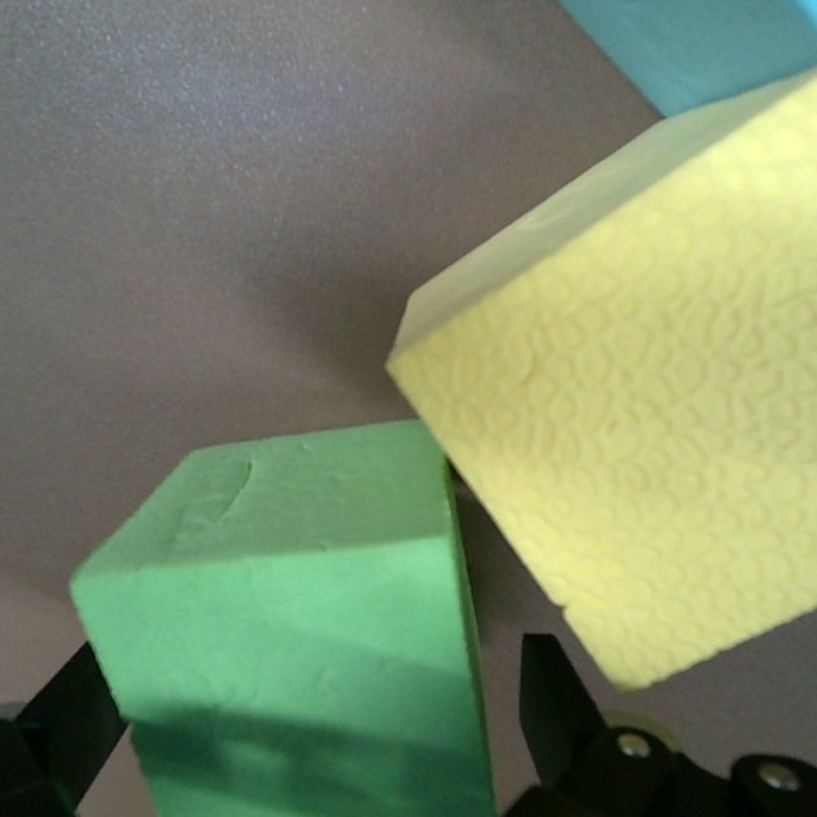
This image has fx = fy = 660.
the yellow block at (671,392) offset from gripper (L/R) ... right 4.7 centimeters
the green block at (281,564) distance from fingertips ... 7.9 centimeters
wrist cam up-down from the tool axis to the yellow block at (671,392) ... up 7.2 centimeters
